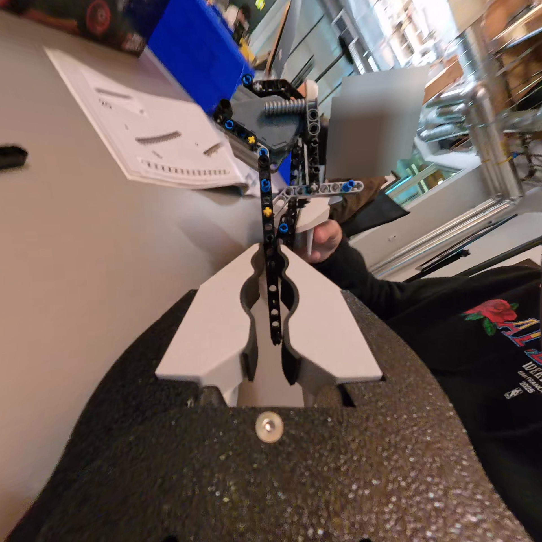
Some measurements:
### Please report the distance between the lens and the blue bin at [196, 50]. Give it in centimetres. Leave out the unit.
36.4

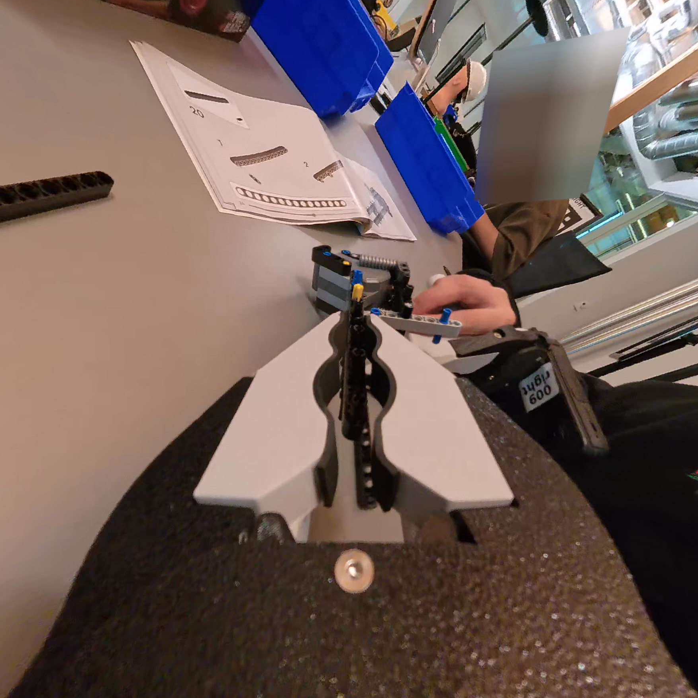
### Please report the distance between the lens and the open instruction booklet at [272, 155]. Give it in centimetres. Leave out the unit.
27.6

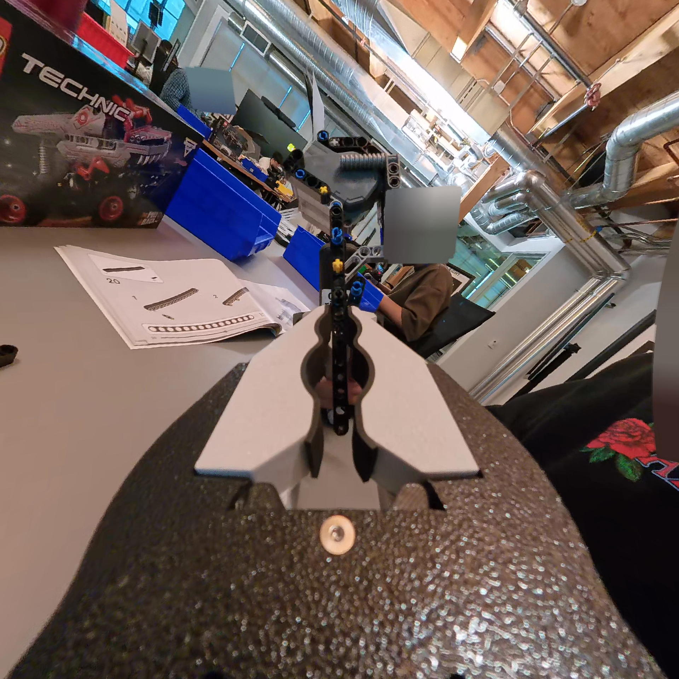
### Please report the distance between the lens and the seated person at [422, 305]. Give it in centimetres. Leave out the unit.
114.8

